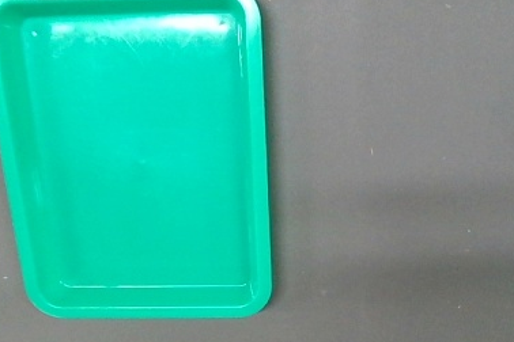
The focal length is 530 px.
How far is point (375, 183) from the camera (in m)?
0.54
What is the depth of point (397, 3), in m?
0.49
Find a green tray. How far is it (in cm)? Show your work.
Position in the image: (125, 87)
Opposite edges: (1, 157), (265, 146)
Size in the image = √((265 - 1)² + (157 - 146)²) = 264 px
Real size ≈ 26.4 cm
Distance = focal length · real size / size in the image = 530 · 26.4 / 264 = 53.0 cm
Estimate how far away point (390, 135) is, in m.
0.52
